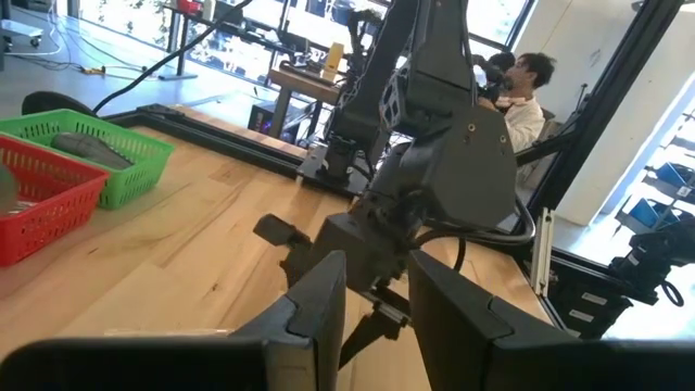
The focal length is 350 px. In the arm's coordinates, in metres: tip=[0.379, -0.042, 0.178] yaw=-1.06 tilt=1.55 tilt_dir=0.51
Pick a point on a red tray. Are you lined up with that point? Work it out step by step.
Red tray: at (76, 190)
Spot straight below the gripper: below the picture
Gap right in the picture ≈ -0.230 m
Gap up in the picture ≈ 0.199 m
Picture right, in the arm's axes = (cos(yaw), sin(yaw)) = (cos(-1.06), sin(-1.06)) = (0.489, -0.872)
Picture up, in the arm's axes = (-sin(yaw), cos(yaw)) = (0.872, 0.489)
Move = gap right * picture right + gap up * picture up = -0.230 * (0.489, -0.872) + 0.199 * (0.872, 0.489) = (0.061, 0.298) m
Goal = tip + move = (0.379, -0.042) + (0.061, 0.298) = (0.440, 0.256) m
Distance to move = sqrt(0.061^2 + 0.298^2) = 0.304 m
Lined up (within 0.02 m)? 0.304 >= 0.02, so no
